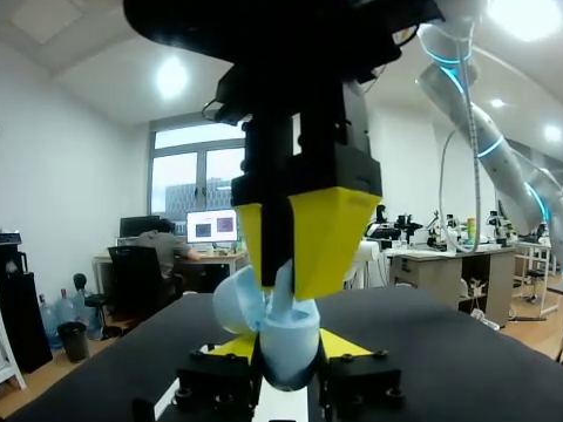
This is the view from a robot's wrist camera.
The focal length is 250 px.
Compared with the earbud case at (283, 332), is the spot at (134, 191) closer to the camera?
A: No B: Yes
Answer: A
What's the front-to-back distance from the spot at (316, 290) to the spot at (228, 192), relative to the camera?
A: 7.0 m B: 4.5 m C: 10.9 m D: 2.9 m
Answer: D
How far back from the lens is the spot at (207, 140)?
A: 1.8 m B: 8.5 m C: 5.1 m D: 3.0 m
Answer: D
So how far away from us is the spot at (207, 186) in this picture?
A: 1.7 m B: 0.9 m C: 3.0 m D: 0.5 m
Answer: C
If you measured straight from the earbud case at (283, 332) to the spot at (207, 186) with a ruler, what would you get?
A: 3.1 m B: 1.4 m
Answer: A
does the spot at (232, 160) exceed 7 m in distance from the camera
A: Yes B: No
Answer: B
Can you measure the spot at (134, 191) to the spot at (228, 192)?
A: 1.9 m B: 1.3 m C: 2.9 m
Answer: B
